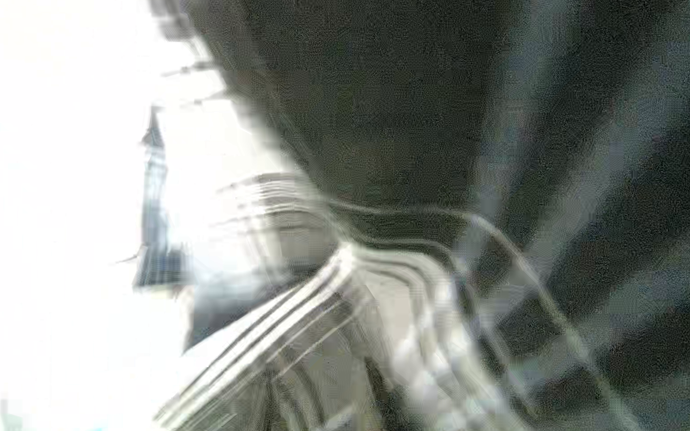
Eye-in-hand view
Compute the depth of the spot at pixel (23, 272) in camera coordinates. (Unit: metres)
I'd estimate 0.230m.

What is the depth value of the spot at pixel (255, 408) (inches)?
Its depth is about 3.0in.

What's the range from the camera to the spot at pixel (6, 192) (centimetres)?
It's roughly 25.6cm from the lens.

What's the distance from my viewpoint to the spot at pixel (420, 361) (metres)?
The camera is 0.088m from the spot at pixel (420, 361).

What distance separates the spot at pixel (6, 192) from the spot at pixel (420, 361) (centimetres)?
~38.8cm

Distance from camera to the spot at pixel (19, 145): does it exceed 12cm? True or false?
true

